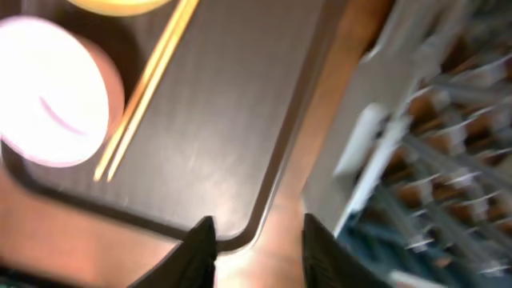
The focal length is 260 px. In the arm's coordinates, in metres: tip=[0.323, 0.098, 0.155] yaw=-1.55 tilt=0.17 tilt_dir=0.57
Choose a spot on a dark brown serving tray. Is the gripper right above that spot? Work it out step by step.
Dark brown serving tray: pixel (203, 162)
Going straight down, the gripper lands at: (270, 132)
Offset right in the picture: about -0.069 m
Offset up in the picture: about -0.036 m
Picture right, in the arm's axes = (cos(yaw), sin(yaw)) = (cos(-1.55), sin(-1.55)) = (0.021, -1.000)
Picture up, in the arm's axes = (-sin(yaw), cos(yaw)) = (1.000, 0.021)
Move = offset right * picture right + offset up * picture up = -0.069 * (0.021, -1.000) + (-0.036) * (1.000, 0.021) = (-0.037, 0.068) m
New position = tip + move = (0.323, 0.098) + (-0.037, 0.068) = (0.286, 0.166) m
Length of the move = sqrt((-0.037)^2 + 0.068^2) = 0.077 m
Lined up (within 0.02 m)? 0.077 >= 0.02, so no
